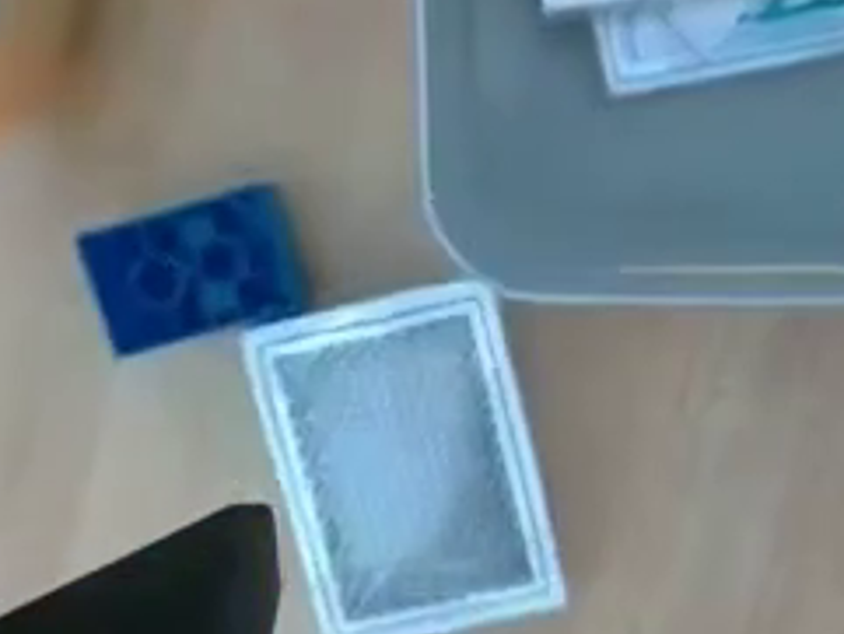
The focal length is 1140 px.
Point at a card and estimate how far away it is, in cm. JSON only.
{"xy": [407, 467], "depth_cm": 30.2}
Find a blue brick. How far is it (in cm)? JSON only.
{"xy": [183, 271], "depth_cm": 28.3}
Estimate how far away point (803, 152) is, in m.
0.302
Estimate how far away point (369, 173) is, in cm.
30.2
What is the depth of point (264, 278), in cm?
28.8
